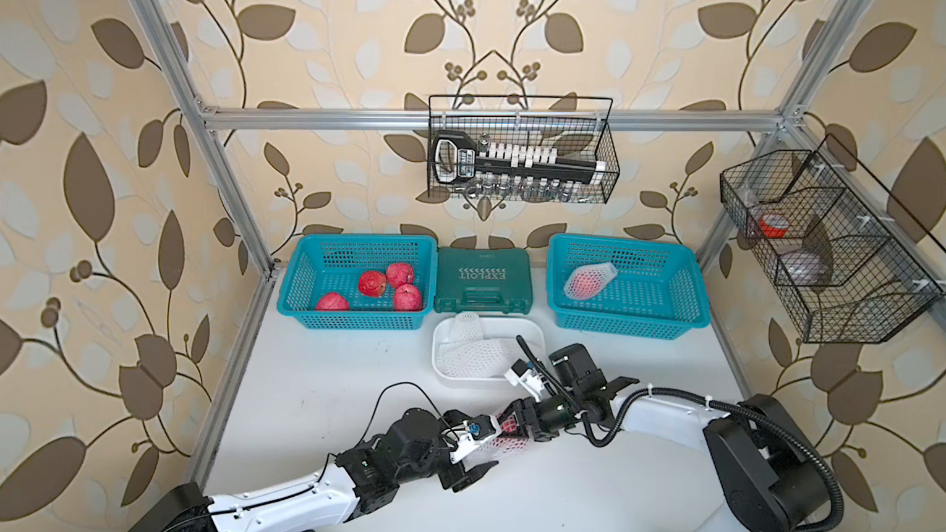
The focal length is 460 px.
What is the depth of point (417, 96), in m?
0.92
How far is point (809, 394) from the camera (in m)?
0.89
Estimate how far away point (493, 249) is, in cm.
122.0
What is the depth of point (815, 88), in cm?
86.5
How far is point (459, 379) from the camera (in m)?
0.94
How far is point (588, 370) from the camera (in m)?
0.75
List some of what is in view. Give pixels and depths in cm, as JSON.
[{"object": "red object in wire basket", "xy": [774, 226], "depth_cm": 82.2}, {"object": "black white tool in basket", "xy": [495, 167], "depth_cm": 84.8}, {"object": "green plastic tool case", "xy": [468, 280], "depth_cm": 114.0}]
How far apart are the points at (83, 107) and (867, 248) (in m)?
1.22
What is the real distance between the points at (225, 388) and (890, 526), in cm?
127.4
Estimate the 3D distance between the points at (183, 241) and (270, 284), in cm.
31.4
